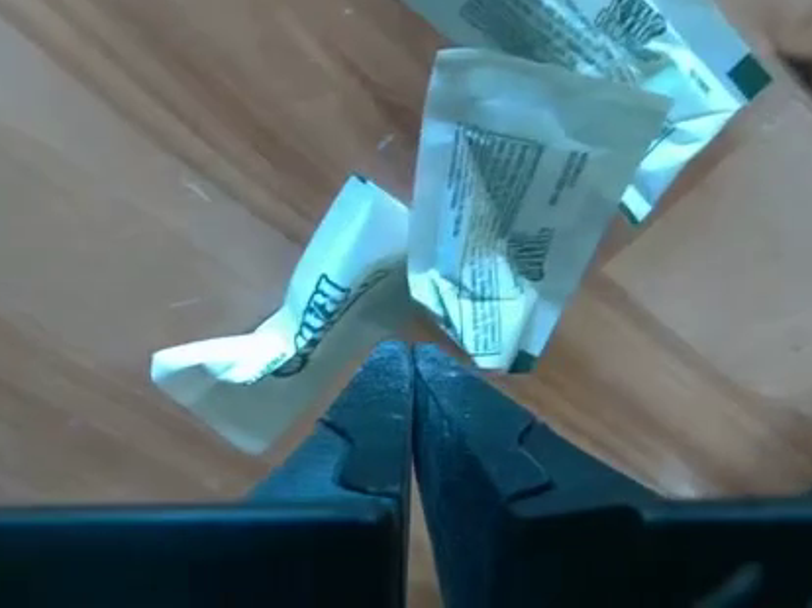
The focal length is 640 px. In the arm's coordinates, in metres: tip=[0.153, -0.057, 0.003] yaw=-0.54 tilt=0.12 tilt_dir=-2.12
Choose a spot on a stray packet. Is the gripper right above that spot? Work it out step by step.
Stray packet: pixel (538, 130)
Going straight down, the gripper lands at: (413, 338)
Gap right in the picture ≈ 0.016 m
Gap up in the picture ≈ 0.041 m
Picture right, in the arm's axes = (cos(yaw), sin(yaw)) = (cos(-0.54), sin(-0.54)) = (0.858, -0.514)
Picture up, in the arm's axes = (-sin(yaw), cos(yaw)) = (0.514, 0.858)
Move = gap right × picture right + gap up × picture up = 0.016 × (0.858, -0.514) + 0.041 × (0.514, 0.858) = (0.035, 0.027) m
New position = tip + move = (0.153, -0.057) + (0.035, 0.027) = (0.188, -0.030) m
Distance to move = √(0.035² + 0.027²) = 0.044 m
Lined up (within 0.02 m)? 0.044 ≥ 0.02, so no
